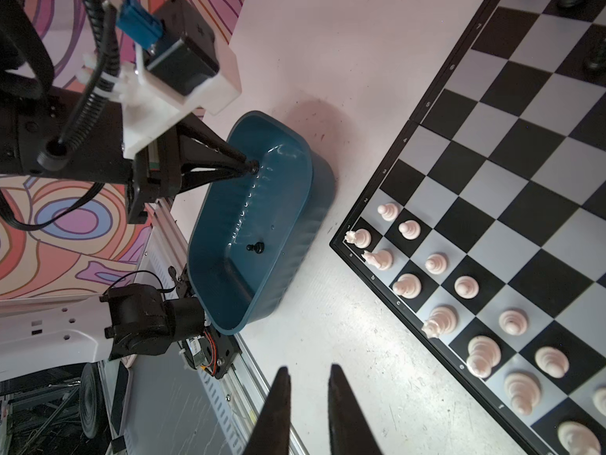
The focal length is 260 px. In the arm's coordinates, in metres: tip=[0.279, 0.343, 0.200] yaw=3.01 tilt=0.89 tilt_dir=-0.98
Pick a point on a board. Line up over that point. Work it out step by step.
Board: pixel (538, 165)
Where the gripper would land: (429, 317)
Error right in the image ≈ 0.081 m
Error up in the image ≈ 0.106 m
Image right, in the arm's axes = (cos(yaw), sin(yaw)) = (cos(3.01), sin(3.01)) = (-0.991, 0.131)
Image up, in the arm's axes = (-sin(yaw), cos(yaw)) = (-0.131, -0.991)
Move = error right × image right + error up × image up = 0.081 × (-0.991, 0.131) + 0.106 × (-0.131, -0.991) = (-0.094, -0.094) m
Target = tip + move = (0.279, 0.343) + (-0.094, -0.094) = (0.185, 0.249) m
Length of the move = √((-0.094)² + (-0.094)²) = 0.133 m
Lined up to begin with (within 0.02 m)? 0.133 ≥ 0.02, so no
